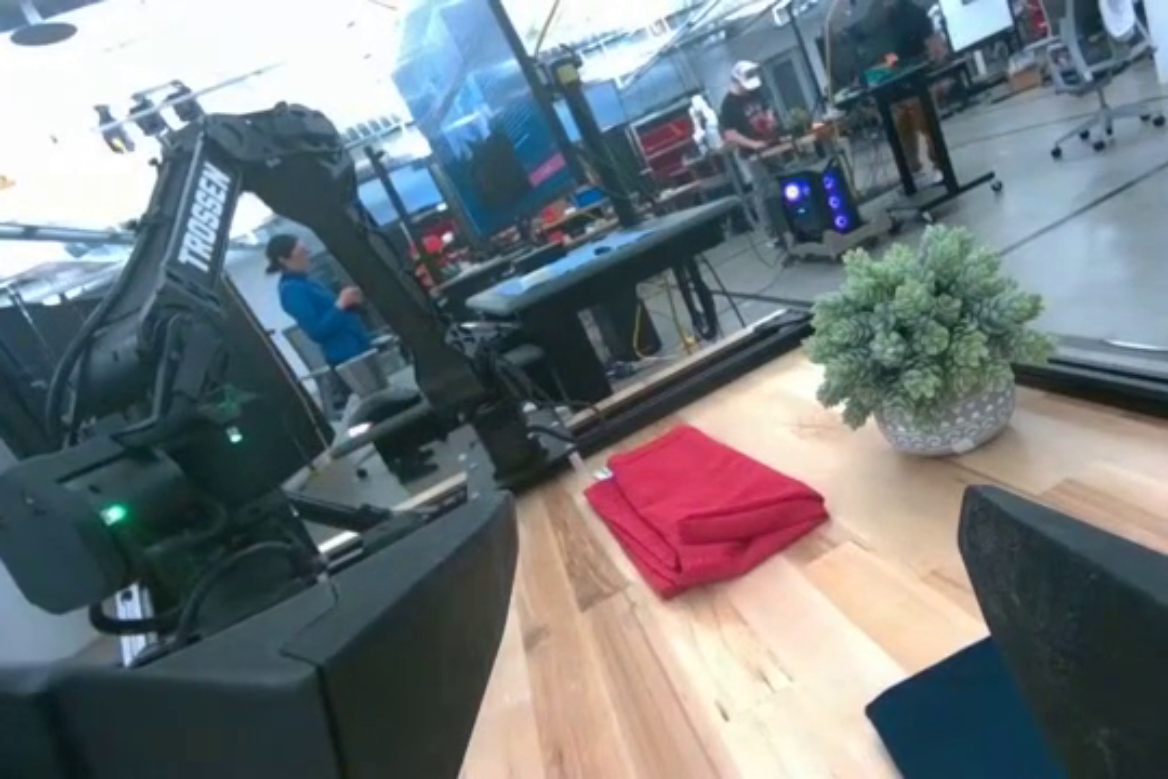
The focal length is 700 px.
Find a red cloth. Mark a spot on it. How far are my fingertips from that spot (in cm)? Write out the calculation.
Where the fingertips would meet: pixel (740, 512), depth ~ 10.9 cm
Red cloth: pixel (697, 544), depth ~ 46.4 cm
Forward = object depth - fingertip depth = 46.4 - 10.9 = 35.5 cm
Right of the fingertips ~ 0.6 cm
Down from the fingertips ~ 8.2 cm
Straight-line distance = sqrt(forward**2 + right**2 + down**2) = sqrt(35.5**2 + 0.6**2 + 8.2**2) = 36.4 cm
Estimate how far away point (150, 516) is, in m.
0.367
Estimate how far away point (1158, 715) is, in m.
0.069
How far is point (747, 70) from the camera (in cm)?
425.5
